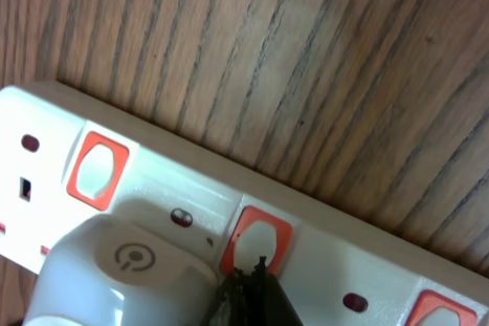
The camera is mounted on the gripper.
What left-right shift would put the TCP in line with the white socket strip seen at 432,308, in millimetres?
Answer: Maybe 48 mm to the right.
